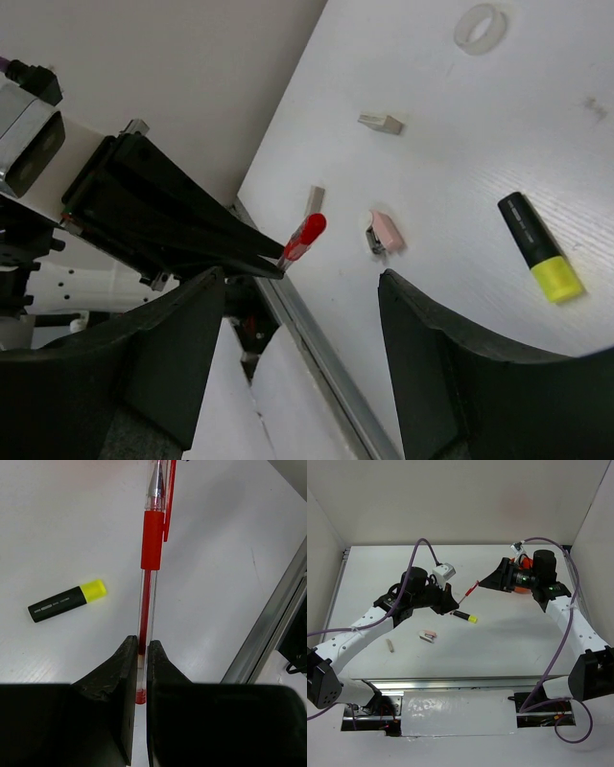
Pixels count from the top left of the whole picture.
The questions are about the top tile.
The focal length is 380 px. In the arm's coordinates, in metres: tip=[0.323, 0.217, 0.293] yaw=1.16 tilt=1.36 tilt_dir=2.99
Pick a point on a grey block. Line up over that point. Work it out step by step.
Grey block: at (381, 124)
Spot straight below the gripper: (556, 327)
Error right in the picture: about -0.138 m
Error up in the picture: about 0.263 m
Picture right, in the arm's axes = (cos(yaw), sin(yaw)) = (cos(1.16), sin(1.16)) = (0.399, 0.917)
Picture up, in the arm's axes = (-sin(yaw), cos(yaw)) = (-0.917, 0.399)
Move = error right * picture right + error up * picture up = -0.138 * (0.399, 0.917) + 0.263 * (-0.917, 0.399) = (-0.296, -0.022) m
New position = tip + move = (0.323, 0.217) + (-0.296, -0.022) = (0.027, 0.195) m
Distance to move = sqrt((-0.296)^2 + (-0.022)^2) = 0.297 m
Lined up before moving (within 0.02 m)? 0.297 >= 0.02, so no
